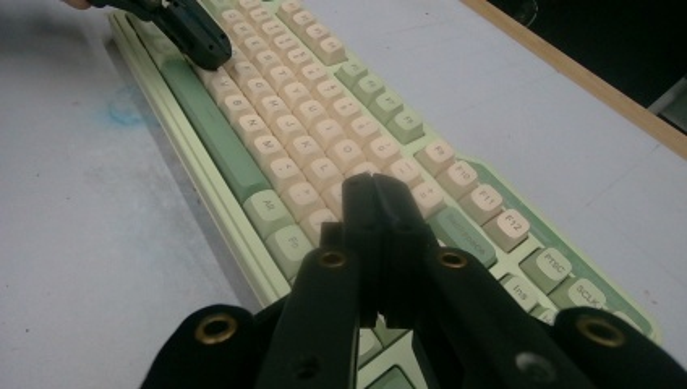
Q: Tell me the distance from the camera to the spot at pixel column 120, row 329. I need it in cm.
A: about 15.3 cm
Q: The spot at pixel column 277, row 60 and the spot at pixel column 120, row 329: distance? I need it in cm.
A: about 18.1 cm
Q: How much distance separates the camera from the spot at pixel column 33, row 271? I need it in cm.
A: about 16.0 cm
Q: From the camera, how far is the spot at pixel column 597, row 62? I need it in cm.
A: about 148.6 cm
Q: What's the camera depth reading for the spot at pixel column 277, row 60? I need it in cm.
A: about 23.9 cm
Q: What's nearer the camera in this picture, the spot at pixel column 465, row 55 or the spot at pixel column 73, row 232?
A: the spot at pixel column 73, row 232
